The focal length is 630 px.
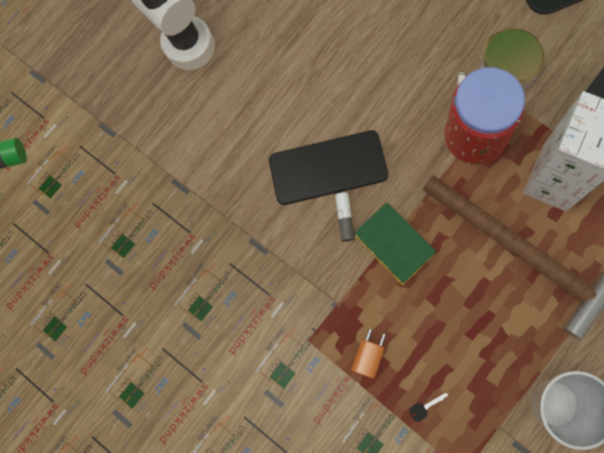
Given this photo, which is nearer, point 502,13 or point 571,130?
point 571,130

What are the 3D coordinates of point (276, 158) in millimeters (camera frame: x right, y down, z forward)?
(-35, -97, 897)

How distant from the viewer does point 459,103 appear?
29.57 inches

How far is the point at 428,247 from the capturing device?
81.8 centimetres

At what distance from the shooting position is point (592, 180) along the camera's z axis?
0.70 m

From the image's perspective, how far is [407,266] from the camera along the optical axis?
0.82 m

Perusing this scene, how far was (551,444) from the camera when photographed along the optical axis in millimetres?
780

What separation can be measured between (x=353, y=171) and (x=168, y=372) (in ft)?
3.63

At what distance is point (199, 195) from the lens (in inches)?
35.80

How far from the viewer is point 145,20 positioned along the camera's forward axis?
3.212 ft

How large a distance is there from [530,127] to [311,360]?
104.0cm

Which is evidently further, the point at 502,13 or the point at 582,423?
the point at 502,13

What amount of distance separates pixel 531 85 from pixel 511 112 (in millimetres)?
172

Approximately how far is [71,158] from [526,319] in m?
1.54

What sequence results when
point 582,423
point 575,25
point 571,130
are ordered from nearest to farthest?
point 571,130
point 582,423
point 575,25

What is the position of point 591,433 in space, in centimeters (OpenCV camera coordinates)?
(33.2, 23.8, 70.8)

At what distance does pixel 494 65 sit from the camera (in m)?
0.86
